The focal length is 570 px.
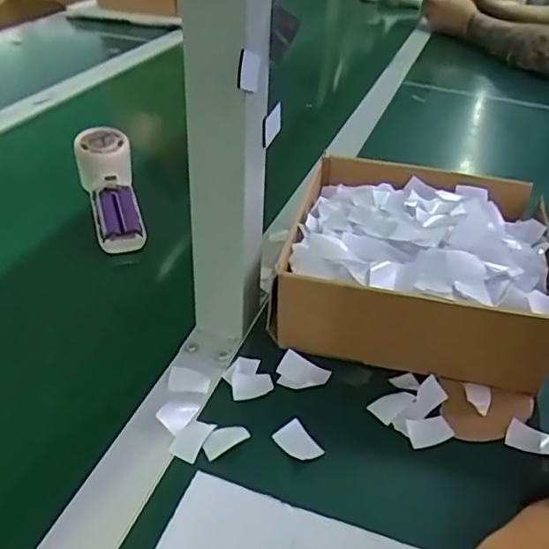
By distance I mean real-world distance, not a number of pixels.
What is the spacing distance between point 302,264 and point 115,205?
0.770 feet

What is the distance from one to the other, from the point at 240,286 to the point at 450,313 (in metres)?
0.151

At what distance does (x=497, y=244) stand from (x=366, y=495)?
219 millimetres

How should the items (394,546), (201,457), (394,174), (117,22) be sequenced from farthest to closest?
(117,22) → (394,174) → (201,457) → (394,546)

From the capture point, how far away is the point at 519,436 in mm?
385

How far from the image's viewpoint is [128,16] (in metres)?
1.192

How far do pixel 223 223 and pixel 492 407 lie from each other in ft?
0.748

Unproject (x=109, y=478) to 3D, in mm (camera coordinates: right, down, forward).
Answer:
(-100, 124, 348)

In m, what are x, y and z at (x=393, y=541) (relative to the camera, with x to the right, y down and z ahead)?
(0.065, 0.146, 0.315)

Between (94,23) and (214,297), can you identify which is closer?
(214,297)

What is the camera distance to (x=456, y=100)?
0.964 m

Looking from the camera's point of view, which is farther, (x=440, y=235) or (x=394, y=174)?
(x=394, y=174)

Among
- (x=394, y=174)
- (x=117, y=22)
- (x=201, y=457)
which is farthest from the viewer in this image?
(x=117, y=22)

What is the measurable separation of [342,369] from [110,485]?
0.593ft

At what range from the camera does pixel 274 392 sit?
0.409 meters

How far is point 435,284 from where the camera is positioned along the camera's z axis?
1.343 feet

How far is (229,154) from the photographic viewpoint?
36.1 centimetres

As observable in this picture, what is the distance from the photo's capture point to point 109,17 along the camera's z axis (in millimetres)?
1210

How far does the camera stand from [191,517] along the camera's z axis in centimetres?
32.1

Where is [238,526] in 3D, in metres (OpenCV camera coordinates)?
(-0.020, 0.140, 0.320)

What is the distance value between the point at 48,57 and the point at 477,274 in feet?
3.919

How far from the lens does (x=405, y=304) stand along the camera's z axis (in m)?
0.396

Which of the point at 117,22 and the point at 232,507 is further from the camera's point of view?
the point at 117,22
